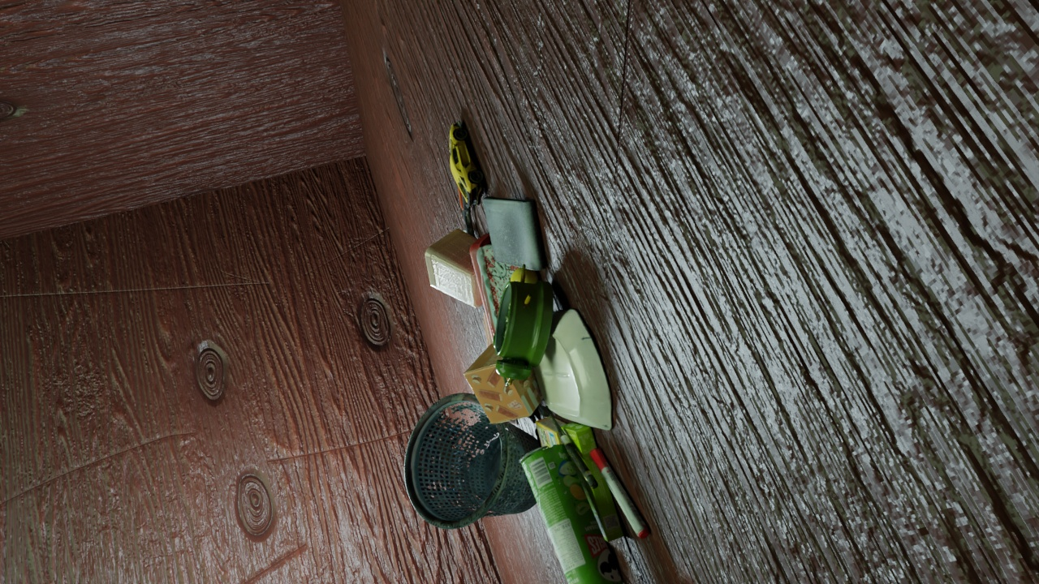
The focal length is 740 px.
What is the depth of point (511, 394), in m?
1.087
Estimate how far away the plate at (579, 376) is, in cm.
100.9
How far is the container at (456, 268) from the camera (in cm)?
128.9
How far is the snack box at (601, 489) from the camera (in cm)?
104.5
